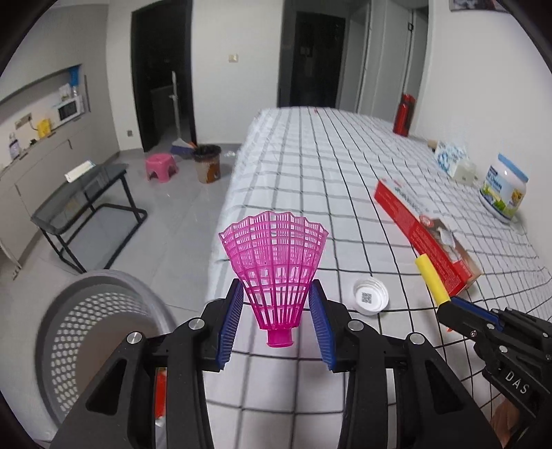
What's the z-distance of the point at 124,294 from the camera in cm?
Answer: 22.3 centimetres
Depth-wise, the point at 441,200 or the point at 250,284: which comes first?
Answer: the point at 250,284
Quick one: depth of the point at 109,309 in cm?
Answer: 24.0 centimetres
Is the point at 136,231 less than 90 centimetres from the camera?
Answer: nope
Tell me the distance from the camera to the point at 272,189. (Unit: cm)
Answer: 31.6 centimetres
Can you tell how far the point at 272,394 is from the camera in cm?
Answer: 12.5 centimetres
